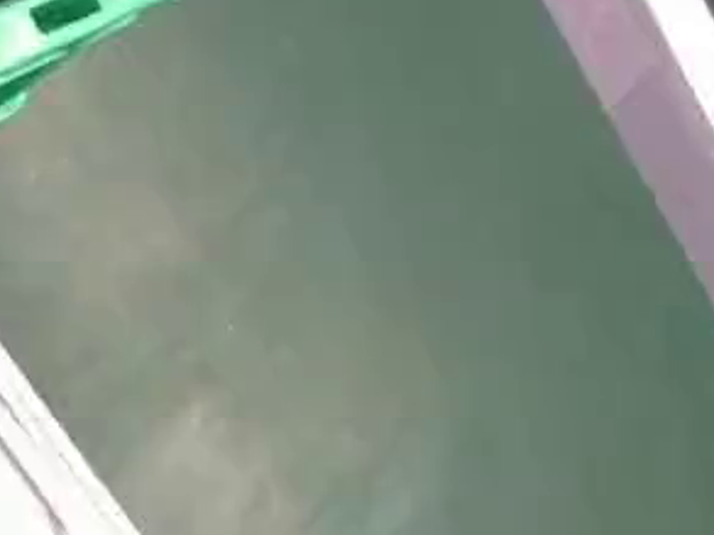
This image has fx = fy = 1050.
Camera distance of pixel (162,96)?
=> about 44.0 cm
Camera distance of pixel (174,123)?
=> about 44.1 cm
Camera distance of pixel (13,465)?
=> about 26.2 cm
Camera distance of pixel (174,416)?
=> about 40.7 cm
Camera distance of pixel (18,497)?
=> about 26.1 cm
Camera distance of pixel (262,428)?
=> about 43.5 cm
